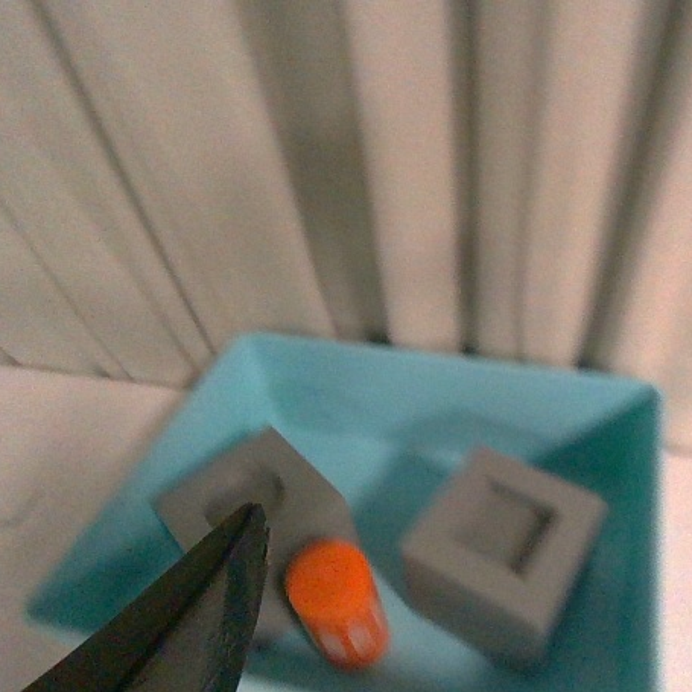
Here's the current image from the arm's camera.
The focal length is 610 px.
For the orange cylinder seen at (330, 584), the width is 1.7 in.
The square-recess cube seen at (495, 554) has a width of 3.6 in.
In the real scene, the square-recess cube seen at (495, 554) and the blue box seen at (387, 419) are separated by 6.7 in, point to point.
The estimated depth of the orange cylinder seen at (330, 584) from the camera is 12.8 in.
The distance from the camera to the square-recess cube seen at (495, 554) is 13.4 in.
